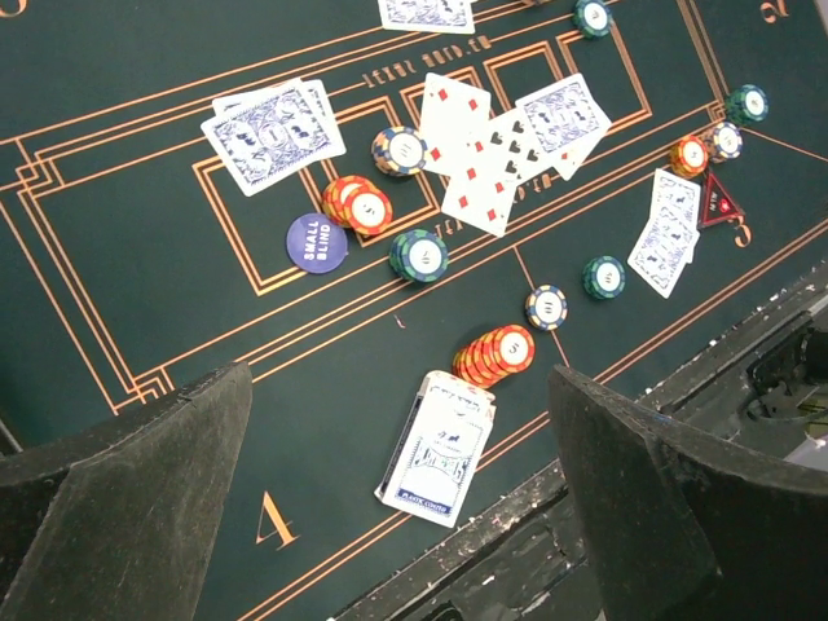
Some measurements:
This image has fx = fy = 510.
The lateral correction needed for the thin playing card seen at column 456, row 106 is to the right.
The thin playing card seen at column 456, row 106 has a depth from the camera of 45 centimeters.
